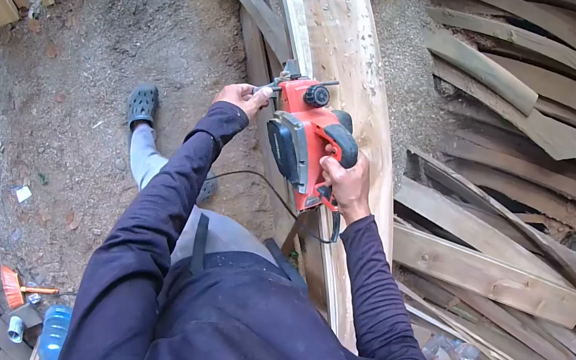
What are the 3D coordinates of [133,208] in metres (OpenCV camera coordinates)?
(-0.196, 0.032, 0.317)

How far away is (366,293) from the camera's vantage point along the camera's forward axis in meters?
0.412

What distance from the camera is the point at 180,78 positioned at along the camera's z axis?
1083 millimetres

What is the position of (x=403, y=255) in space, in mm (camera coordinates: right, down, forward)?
(623, 389, 1375)

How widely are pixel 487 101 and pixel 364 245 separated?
1345mm

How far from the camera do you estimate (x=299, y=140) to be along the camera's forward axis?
483mm

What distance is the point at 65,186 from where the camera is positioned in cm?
99.1

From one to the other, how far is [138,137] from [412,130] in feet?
4.803

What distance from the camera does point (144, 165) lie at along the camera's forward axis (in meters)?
0.769

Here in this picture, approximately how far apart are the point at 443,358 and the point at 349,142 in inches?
65.35

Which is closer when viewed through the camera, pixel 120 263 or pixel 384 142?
pixel 120 263

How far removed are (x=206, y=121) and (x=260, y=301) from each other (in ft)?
0.907

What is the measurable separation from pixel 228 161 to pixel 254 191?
0.687 feet

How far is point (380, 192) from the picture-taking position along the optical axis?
27.92 inches

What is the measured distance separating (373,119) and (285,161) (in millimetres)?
283

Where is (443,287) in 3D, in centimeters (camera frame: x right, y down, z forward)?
(99.5, 64.1, 148.6)

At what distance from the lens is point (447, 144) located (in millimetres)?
1634

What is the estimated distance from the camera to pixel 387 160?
69.6cm

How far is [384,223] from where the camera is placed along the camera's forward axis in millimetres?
736
